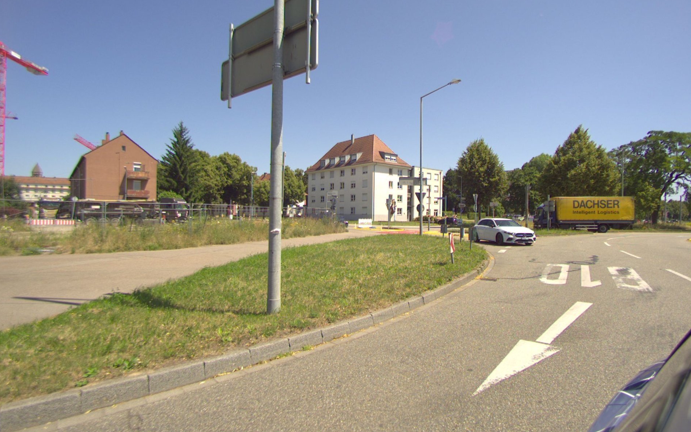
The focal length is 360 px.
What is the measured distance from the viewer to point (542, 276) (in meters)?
8.94

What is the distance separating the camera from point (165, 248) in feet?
48.5

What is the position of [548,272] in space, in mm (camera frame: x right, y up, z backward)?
(5329, -1426, -9569)

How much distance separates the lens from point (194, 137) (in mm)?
70270

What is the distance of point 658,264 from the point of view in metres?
10.7

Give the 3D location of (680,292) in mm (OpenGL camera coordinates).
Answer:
(6394, -1405, -6999)

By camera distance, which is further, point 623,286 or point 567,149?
point 567,149

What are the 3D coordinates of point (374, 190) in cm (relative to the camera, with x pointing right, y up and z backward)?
(586, 508, -7278)

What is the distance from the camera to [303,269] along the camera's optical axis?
1017 cm

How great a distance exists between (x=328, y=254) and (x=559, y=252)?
30.7 ft

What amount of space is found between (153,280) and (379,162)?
65471 mm

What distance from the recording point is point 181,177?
69.6 m

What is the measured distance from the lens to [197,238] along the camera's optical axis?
1640 cm

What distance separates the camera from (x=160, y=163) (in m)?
57.8

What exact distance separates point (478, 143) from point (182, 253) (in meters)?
45.6

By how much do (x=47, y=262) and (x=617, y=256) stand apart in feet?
61.7

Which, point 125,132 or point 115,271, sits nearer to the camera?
point 115,271

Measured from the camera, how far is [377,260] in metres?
11.1

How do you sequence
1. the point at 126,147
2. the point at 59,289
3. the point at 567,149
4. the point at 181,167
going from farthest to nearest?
the point at 181,167, the point at 126,147, the point at 567,149, the point at 59,289

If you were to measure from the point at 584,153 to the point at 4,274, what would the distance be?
160 ft

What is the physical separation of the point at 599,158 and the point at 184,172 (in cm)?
6521

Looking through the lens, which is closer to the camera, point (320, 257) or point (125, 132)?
point (320, 257)

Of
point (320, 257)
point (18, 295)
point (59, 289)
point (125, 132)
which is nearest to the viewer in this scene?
point (18, 295)
